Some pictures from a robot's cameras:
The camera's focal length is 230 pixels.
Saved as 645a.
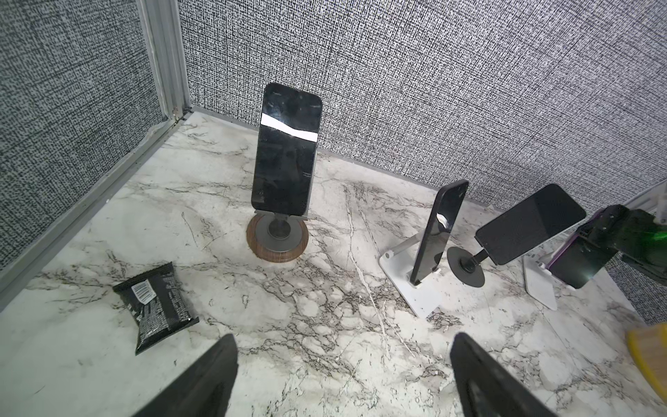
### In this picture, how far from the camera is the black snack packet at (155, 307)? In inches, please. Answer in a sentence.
From the lens, the black snack packet at (155, 307) is about 9.5 inches away.

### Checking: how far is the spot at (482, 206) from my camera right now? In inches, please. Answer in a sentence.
From the lens, the spot at (482, 206) is about 27.3 inches away.

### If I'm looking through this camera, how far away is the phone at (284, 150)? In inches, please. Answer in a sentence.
The image puts the phone at (284, 150) at a depth of 11.6 inches.

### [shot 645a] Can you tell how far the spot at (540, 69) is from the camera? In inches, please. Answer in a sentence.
The image puts the spot at (540, 69) at a depth of 18.1 inches.

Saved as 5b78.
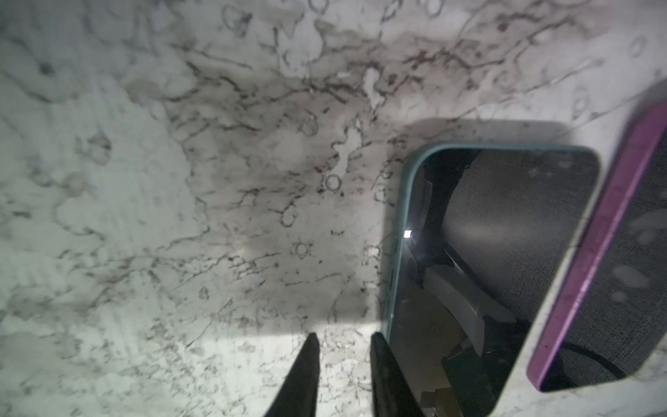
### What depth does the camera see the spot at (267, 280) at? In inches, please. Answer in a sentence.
The spot at (267, 280) appears at a camera distance of 3.6 inches.

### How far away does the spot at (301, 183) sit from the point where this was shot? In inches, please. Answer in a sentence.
The spot at (301, 183) sits 3.1 inches from the camera.

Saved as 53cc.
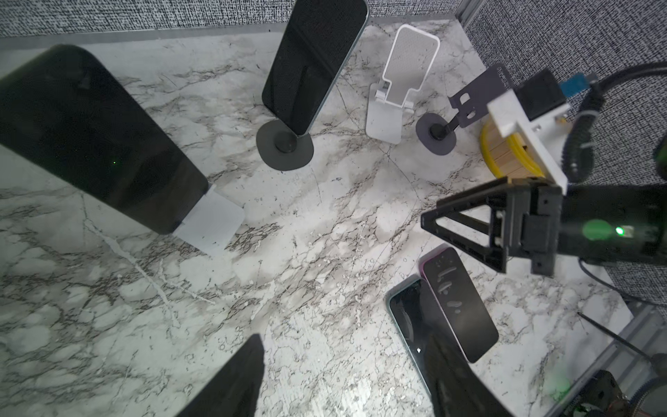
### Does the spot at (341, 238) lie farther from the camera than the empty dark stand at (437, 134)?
no

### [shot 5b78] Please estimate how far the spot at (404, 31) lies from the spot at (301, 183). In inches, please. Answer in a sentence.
The direct distance between the spot at (404, 31) and the spot at (301, 183) works out to 2.1 inches.

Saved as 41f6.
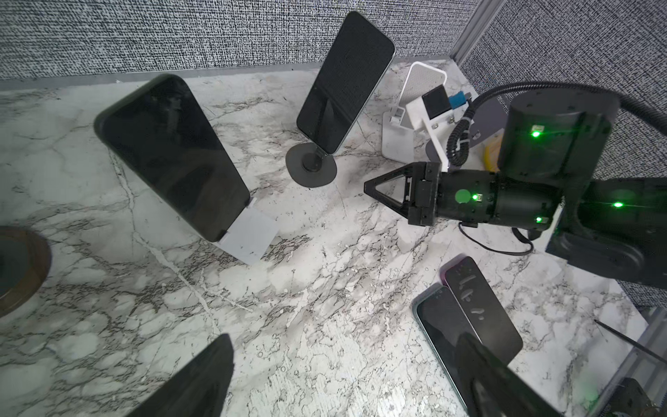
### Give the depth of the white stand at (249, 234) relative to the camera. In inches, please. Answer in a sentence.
Along the camera's viewing axis, the white stand at (249, 234) is 12.2 inches out.

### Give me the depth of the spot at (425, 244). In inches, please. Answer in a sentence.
The spot at (425, 244) has a depth from the camera of 15.3 inches.

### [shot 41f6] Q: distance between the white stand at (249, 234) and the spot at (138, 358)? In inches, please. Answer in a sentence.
The distance from the white stand at (249, 234) to the spot at (138, 358) is 6.3 inches.

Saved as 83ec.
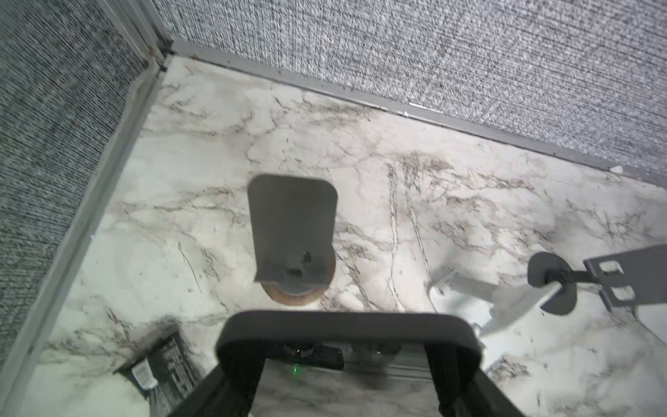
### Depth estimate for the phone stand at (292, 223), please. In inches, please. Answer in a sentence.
The distance between the lens and the phone stand at (292, 223) is 7.2 inches.

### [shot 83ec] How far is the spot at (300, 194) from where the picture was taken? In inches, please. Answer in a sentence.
Along the camera's viewing axis, the spot at (300, 194) is 6.6 inches out.

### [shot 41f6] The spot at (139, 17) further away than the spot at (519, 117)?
yes

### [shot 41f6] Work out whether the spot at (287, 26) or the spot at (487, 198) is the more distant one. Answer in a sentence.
Between the spot at (287, 26) and the spot at (487, 198), the greater distance from the camera belongs to the spot at (287, 26).

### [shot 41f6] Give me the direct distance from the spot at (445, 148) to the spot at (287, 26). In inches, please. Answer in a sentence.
The real-world distance between the spot at (445, 148) and the spot at (287, 26) is approximately 15.3 inches.

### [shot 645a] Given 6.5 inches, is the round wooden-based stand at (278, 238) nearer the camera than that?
no

